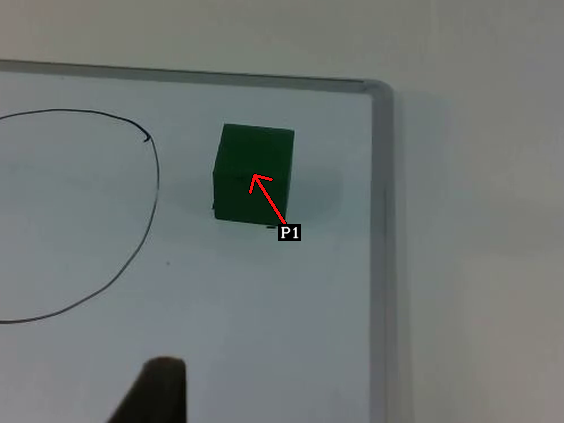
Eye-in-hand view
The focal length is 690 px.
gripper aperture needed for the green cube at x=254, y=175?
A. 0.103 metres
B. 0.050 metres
B

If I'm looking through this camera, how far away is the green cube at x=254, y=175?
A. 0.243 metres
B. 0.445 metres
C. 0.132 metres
B

